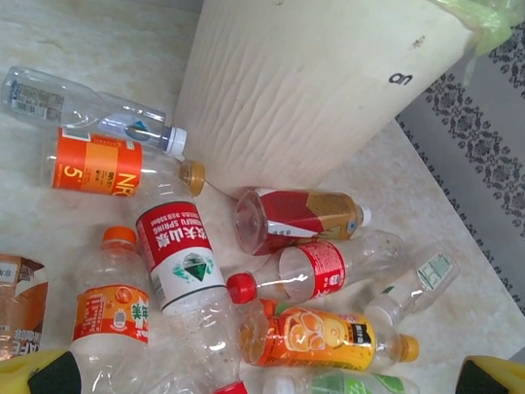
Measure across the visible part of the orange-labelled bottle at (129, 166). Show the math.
Actual size ≈ 15.4 cm
Opposite edges: (43, 155), (203, 176)
Size in pixels = √((203 - 43)² + (176 - 155)²) = 161 px
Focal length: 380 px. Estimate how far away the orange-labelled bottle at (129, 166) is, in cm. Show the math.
Depth = focal length · actual size / size in pixels = 380 · 15.4 / 161 = 36.3 cm
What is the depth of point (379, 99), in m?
0.336
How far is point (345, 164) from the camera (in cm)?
61.8
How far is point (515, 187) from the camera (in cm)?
67.9
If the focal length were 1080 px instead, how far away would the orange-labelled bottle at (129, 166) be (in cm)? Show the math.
Depth = focal length · actual size / size in pixels = 1080 · 15.4 / 161 = 103.3 cm
